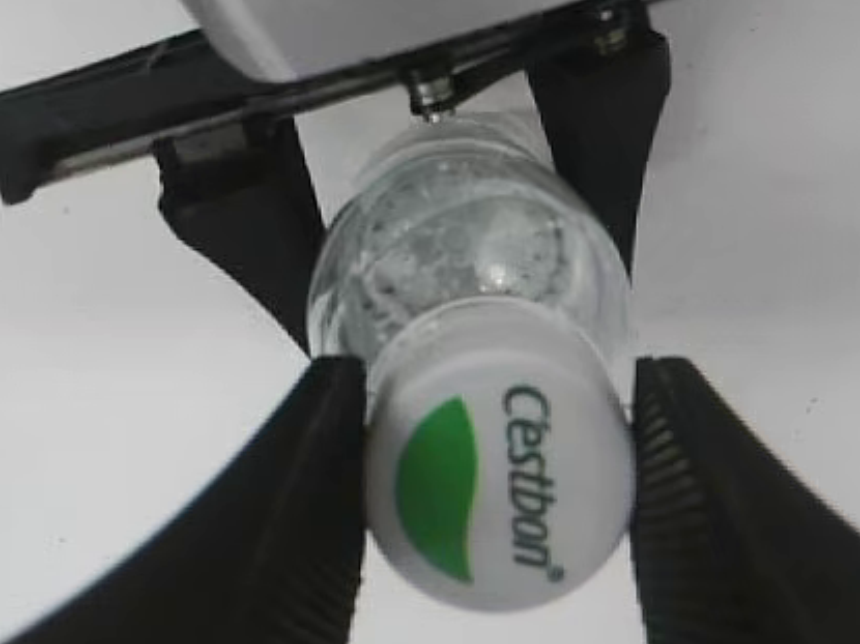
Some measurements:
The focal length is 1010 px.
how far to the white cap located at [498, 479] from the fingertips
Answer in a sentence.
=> Measured from the fingertips, the white cap located at [498, 479] is 1.2 cm away.
